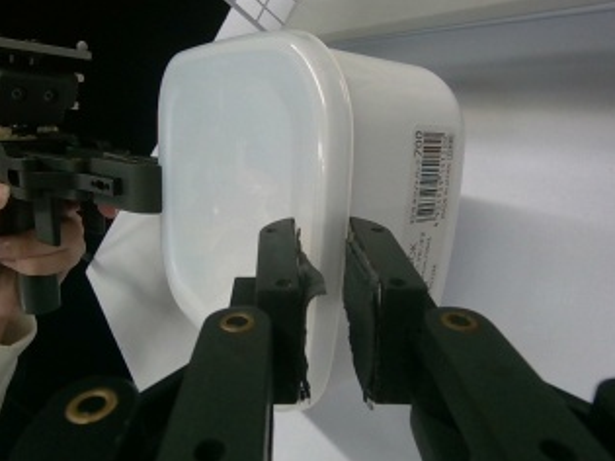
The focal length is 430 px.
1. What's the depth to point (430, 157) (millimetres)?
129 mm.
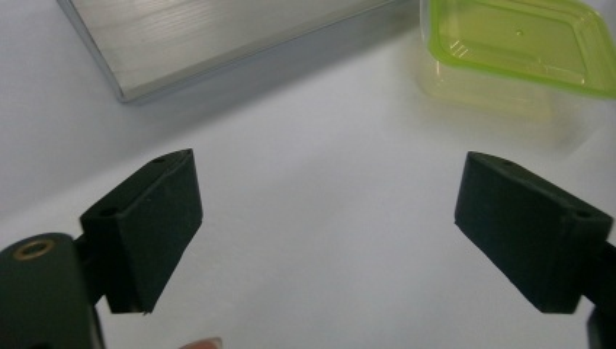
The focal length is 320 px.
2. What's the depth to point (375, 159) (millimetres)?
237 mm.
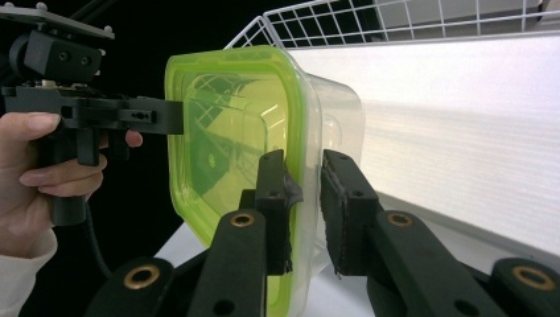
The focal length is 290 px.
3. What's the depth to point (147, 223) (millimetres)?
1258 mm.
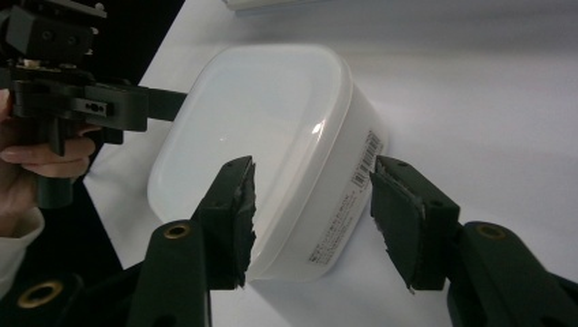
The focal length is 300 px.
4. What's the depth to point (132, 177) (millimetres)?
364 mm.
